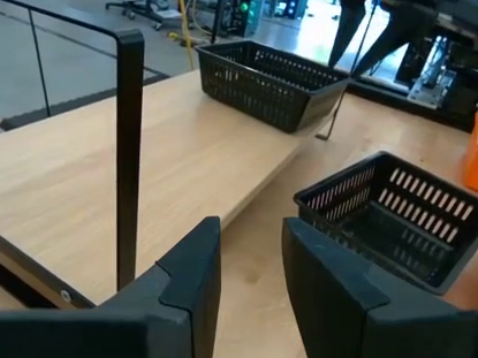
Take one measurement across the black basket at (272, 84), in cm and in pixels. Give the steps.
Real size ≈ 16.1 cm
Edge pixels: (199, 59), (331, 108)
Size in the image = sqrt((331 - 199)^2 + (108 - 59)^2) = 141 px
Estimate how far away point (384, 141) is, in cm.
54.8
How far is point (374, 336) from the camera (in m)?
0.056
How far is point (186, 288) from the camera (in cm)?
6.5
